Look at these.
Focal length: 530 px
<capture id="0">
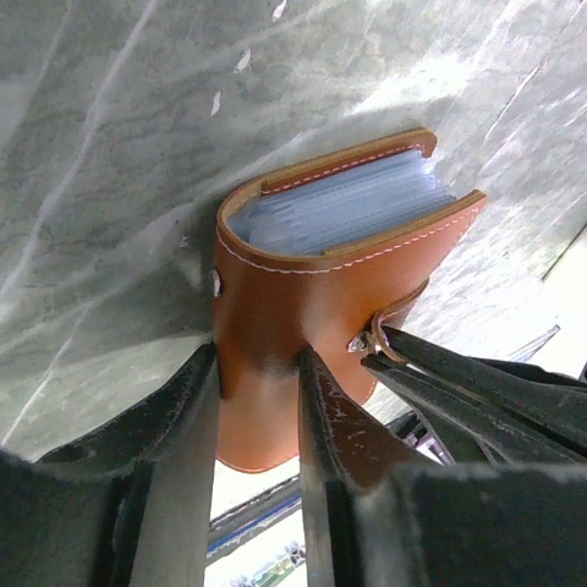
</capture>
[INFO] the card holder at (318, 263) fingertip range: 5 centimetres.
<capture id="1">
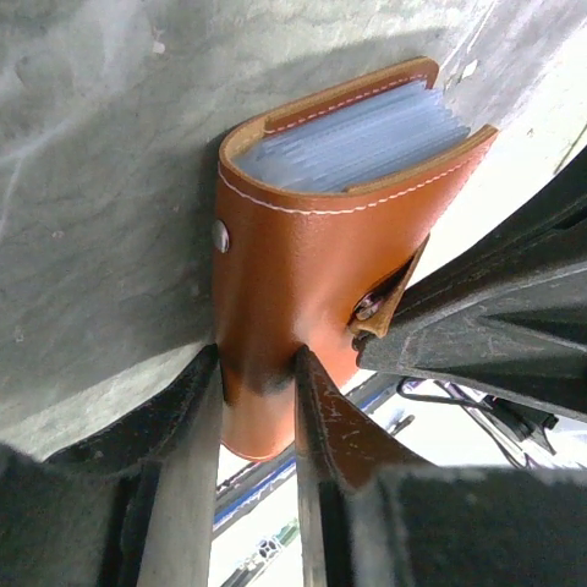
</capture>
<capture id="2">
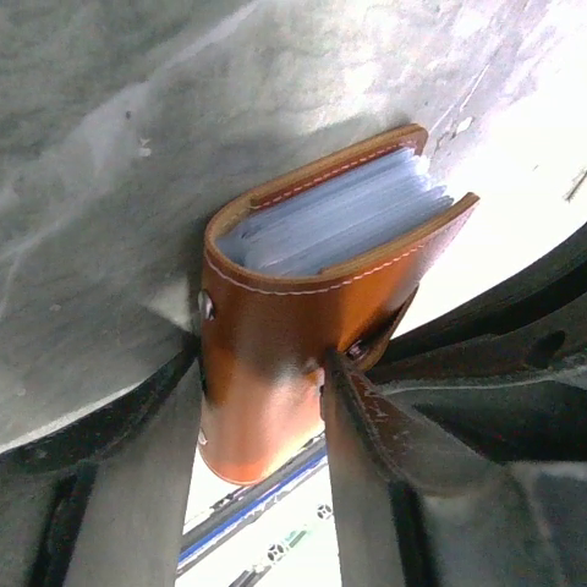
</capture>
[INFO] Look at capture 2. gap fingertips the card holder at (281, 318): 4 centimetres.
